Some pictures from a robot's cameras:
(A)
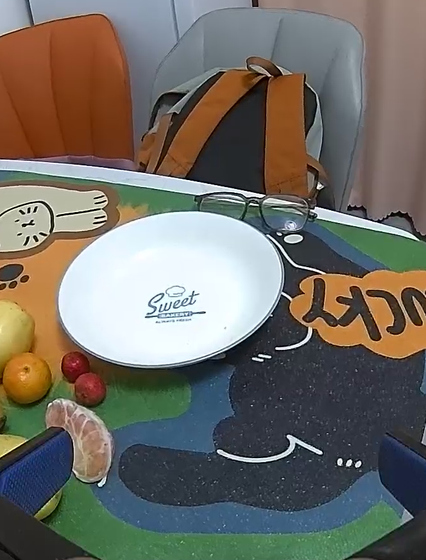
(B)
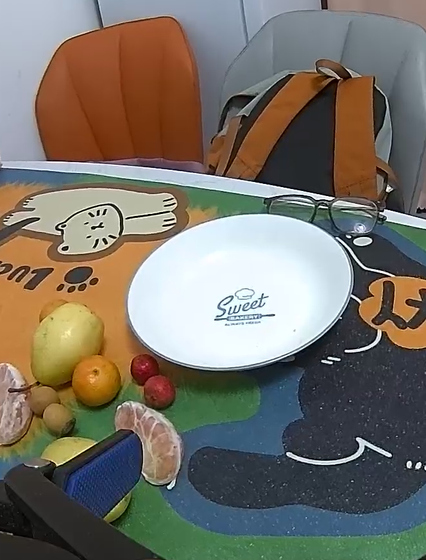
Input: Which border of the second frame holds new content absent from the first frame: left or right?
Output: left
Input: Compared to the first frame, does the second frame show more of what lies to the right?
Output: no
